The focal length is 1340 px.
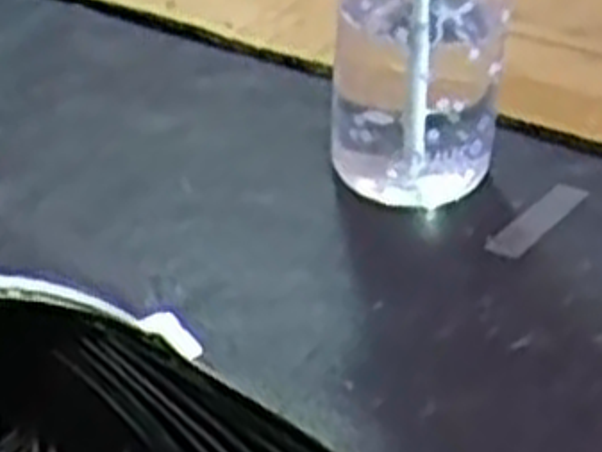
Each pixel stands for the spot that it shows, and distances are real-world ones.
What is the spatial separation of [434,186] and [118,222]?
0.155 m

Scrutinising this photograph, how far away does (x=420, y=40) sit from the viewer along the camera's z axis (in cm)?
59.4

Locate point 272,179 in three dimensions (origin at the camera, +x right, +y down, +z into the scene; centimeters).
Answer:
(-1.4, -2.3, 65.3)

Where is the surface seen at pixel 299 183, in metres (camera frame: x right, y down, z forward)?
(-0.001, -0.021, 0.649)

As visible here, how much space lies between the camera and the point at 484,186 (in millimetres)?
639

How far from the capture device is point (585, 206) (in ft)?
2.056

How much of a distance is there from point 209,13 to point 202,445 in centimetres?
45.0

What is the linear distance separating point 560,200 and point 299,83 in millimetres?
174

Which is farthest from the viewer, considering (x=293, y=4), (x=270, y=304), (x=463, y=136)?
(x=293, y=4)

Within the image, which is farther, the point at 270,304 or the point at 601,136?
the point at 601,136

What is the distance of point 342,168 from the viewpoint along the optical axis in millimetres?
646

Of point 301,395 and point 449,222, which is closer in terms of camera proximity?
point 301,395

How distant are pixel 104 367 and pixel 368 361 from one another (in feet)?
0.540

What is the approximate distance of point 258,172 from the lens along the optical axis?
2.160 feet

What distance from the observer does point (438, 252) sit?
1.962 ft

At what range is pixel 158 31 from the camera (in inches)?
30.85

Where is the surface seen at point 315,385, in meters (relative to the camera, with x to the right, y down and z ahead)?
(0.006, 0.060, 0.515)

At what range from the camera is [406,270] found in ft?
1.920

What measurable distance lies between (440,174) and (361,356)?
0.140m

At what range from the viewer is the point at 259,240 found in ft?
2.008

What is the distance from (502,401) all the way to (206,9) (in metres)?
0.366

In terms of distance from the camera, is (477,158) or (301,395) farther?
(477,158)

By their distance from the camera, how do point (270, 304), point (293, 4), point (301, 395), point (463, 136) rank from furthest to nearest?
point (293, 4) > point (463, 136) > point (270, 304) > point (301, 395)
